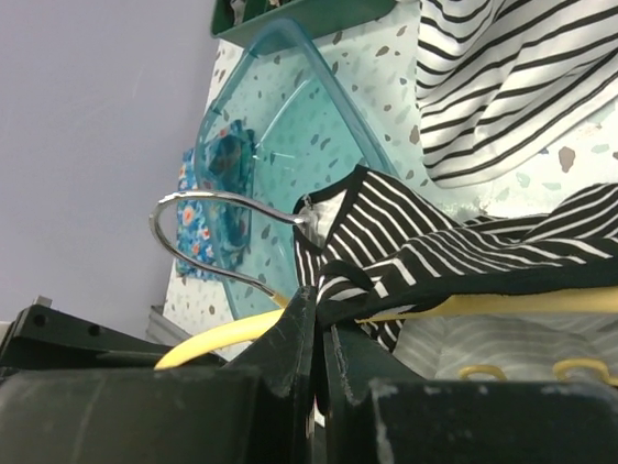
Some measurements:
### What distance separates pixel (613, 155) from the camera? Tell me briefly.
The camera sees pixel (613, 155) at a depth of 30.6 centimetres.

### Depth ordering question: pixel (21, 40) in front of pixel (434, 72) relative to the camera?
No

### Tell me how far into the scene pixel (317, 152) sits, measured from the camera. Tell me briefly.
In camera coordinates, pixel (317, 152) has a depth of 55.5 centimetres.

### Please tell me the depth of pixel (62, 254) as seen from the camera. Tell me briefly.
Looking through the camera, pixel (62, 254) is about 72.5 centimetres away.

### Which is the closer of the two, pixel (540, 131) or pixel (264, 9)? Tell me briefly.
Weighing pixel (540, 131) against pixel (264, 9) for camera distance, the nearer is pixel (540, 131).

